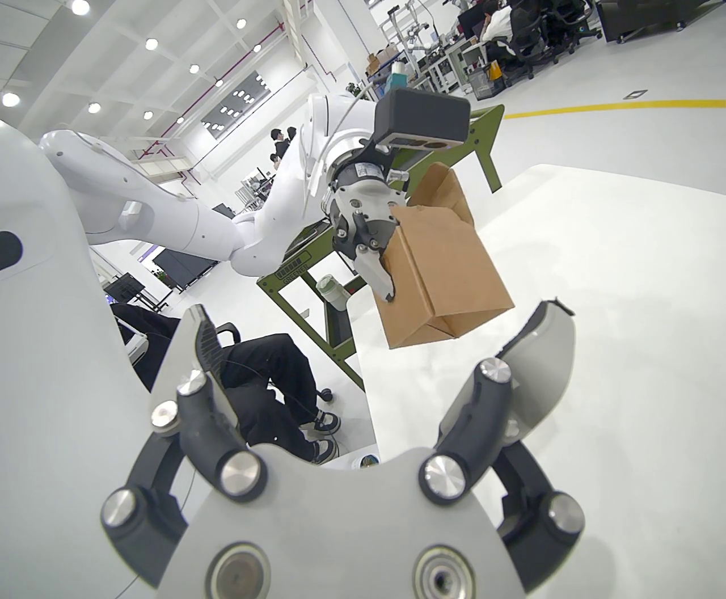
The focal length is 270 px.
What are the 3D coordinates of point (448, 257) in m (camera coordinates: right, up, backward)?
(0.080, 0.026, -0.211)

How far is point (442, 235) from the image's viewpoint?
0.729ft

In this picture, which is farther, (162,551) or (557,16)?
(557,16)

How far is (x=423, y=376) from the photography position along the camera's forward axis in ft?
1.42

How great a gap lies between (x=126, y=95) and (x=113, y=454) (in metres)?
6.31

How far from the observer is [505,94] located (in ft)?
12.26

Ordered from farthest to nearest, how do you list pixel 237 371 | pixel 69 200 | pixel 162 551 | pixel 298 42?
pixel 298 42 > pixel 237 371 > pixel 69 200 > pixel 162 551

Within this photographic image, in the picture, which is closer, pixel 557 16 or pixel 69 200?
pixel 69 200

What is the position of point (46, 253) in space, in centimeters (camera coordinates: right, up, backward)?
(-22.9, 2.9, -19.7)

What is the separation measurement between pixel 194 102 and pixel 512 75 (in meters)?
6.03

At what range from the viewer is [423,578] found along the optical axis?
1.73 inches

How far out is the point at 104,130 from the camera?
4.68 meters

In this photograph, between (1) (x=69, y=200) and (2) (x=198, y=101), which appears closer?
(1) (x=69, y=200)

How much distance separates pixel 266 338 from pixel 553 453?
38.16 inches

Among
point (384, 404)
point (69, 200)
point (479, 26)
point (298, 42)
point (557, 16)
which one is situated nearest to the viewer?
point (69, 200)

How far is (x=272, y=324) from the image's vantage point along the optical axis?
2.53 m

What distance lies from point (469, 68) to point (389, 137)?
545.5 centimetres

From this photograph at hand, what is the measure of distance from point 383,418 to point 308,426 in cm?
89.7

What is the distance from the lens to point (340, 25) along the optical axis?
185.61 inches

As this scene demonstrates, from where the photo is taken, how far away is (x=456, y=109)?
0.616ft

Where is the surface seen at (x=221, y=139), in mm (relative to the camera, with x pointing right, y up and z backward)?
(-2667, 3249, -5704)

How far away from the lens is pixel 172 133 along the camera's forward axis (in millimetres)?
5696

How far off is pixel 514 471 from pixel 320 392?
1406 millimetres
